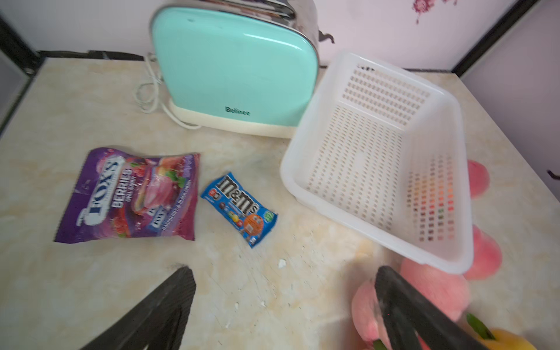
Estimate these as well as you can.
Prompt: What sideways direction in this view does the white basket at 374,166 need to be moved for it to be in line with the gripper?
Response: Left.

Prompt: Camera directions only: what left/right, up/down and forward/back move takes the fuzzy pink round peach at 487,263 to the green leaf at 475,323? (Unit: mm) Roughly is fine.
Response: Left 23 millimeters, down 78 millimeters, back 6 millimeters.

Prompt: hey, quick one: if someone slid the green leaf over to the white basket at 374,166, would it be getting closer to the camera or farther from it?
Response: Farther.

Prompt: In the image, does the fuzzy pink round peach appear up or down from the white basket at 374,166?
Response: Down.

